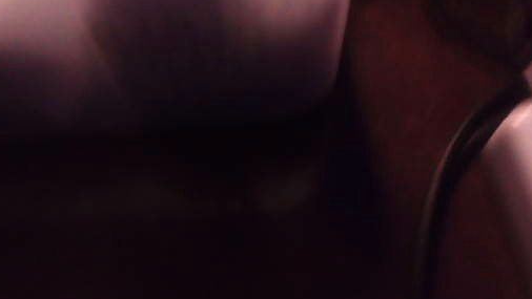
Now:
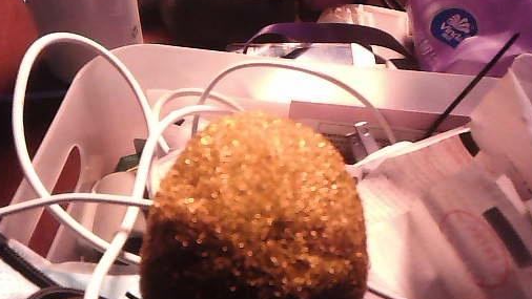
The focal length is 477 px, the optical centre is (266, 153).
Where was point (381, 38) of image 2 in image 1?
out of view
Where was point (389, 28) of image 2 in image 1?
out of view
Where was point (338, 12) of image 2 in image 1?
out of view
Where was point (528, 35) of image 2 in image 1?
out of view
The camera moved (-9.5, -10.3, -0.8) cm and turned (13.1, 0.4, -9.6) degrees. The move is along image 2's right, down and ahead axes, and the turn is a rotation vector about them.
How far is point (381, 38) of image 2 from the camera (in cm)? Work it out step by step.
Match in image 1: out of view, so can't triangulate
Depth ~ 34.0 cm
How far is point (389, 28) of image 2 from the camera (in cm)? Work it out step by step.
Match in image 1: out of view, so can't triangulate
Depth ~ 35.8 cm
